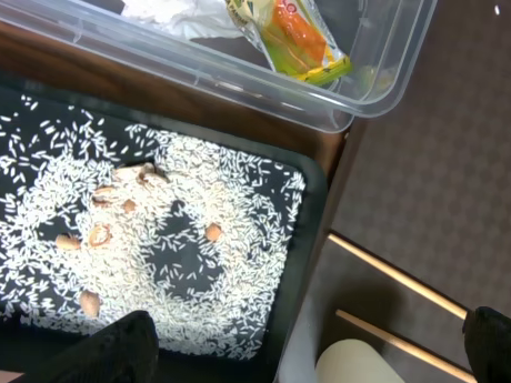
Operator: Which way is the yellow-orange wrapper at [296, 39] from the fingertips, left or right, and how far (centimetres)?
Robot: left: 0.8
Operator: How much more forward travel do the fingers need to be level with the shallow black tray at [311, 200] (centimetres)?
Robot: 19.1
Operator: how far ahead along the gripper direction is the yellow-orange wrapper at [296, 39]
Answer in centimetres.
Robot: 21.4
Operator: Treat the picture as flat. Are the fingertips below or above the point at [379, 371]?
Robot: Above.
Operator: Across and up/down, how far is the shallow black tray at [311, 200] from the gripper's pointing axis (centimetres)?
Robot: right: 0.3 and down: 5.6
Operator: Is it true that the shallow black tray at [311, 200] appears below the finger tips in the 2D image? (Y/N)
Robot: N.
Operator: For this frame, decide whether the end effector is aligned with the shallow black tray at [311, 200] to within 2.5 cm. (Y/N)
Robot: N.
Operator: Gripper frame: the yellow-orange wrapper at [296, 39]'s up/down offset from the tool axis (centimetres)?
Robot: up: 6.2
